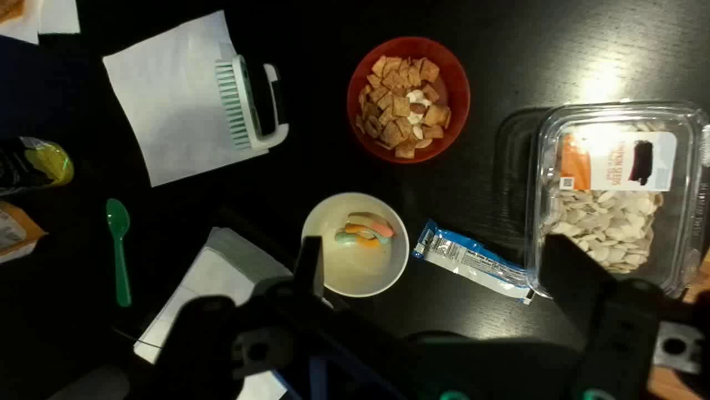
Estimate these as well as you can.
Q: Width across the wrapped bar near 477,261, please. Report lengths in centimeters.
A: 3.9 cm
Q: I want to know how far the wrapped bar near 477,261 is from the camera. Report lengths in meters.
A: 0.459 m
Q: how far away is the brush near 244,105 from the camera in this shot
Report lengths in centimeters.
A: 44.9 cm
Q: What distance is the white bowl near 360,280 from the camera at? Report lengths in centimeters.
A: 45.8 cm
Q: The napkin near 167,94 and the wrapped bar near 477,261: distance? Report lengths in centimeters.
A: 42.3 cm
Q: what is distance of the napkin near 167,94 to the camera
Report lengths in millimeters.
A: 503 mm
